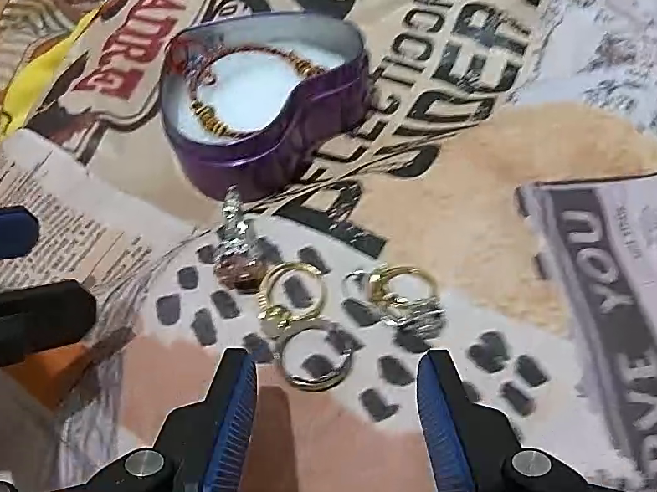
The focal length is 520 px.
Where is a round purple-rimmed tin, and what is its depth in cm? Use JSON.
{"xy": [330, 102], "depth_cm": 22.5}
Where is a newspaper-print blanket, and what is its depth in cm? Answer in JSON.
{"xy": [572, 15], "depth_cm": 27.5}
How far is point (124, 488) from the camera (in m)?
0.07
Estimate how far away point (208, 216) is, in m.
0.22
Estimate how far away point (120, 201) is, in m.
0.23
